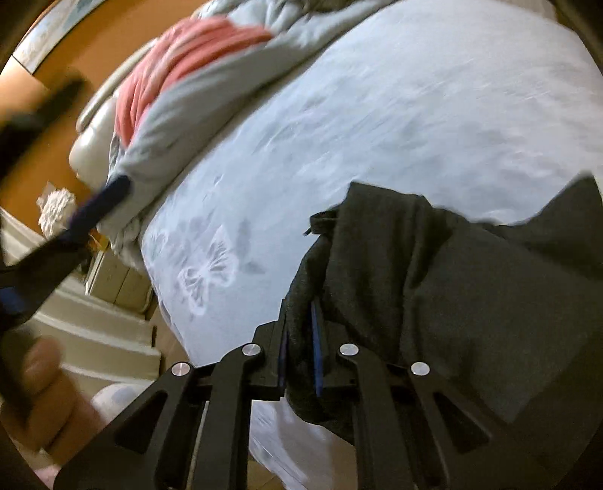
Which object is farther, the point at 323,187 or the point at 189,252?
the point at 189,252

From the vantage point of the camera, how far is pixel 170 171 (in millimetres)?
473

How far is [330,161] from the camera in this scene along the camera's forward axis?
10.04 inches

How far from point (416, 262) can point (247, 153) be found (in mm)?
332

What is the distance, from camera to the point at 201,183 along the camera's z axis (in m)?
0.40

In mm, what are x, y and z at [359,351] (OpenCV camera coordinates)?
(21, 38, 75)

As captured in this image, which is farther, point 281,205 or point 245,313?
point 281,205

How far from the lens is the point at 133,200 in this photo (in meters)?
0.43

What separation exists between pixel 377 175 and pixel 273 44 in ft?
1.84

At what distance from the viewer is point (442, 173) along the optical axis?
0.588 ft

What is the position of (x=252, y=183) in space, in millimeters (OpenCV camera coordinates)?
(-66, -84, 310)

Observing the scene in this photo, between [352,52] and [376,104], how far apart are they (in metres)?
0.31

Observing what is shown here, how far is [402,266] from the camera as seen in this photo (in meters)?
0.12

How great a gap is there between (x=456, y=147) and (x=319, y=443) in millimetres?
290

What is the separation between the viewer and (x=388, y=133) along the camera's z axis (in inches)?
9.17

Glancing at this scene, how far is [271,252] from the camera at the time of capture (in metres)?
0.24

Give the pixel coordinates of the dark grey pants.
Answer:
[452,287]
